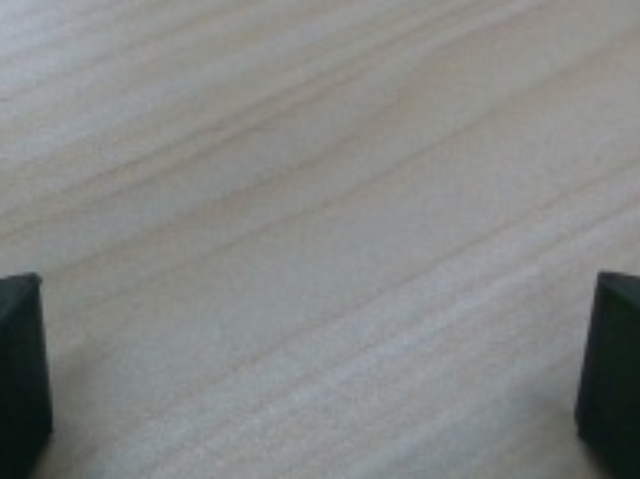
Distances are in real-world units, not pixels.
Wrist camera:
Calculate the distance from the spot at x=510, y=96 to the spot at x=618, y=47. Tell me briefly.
About 2.7cm, straight-line.
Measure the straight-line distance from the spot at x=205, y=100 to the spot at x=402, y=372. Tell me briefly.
The distance is about 6.2cm.
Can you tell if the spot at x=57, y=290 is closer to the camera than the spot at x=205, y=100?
yes
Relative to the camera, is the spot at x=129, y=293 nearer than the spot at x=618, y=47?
yes
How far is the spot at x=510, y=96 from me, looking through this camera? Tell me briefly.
Depth: 13.9cm.
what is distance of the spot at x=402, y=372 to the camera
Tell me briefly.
About 10.9cm.
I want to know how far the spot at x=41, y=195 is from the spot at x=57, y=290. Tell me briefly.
Roughly 1.9cm.
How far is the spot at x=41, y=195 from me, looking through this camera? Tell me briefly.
It's about 12.0cm away.
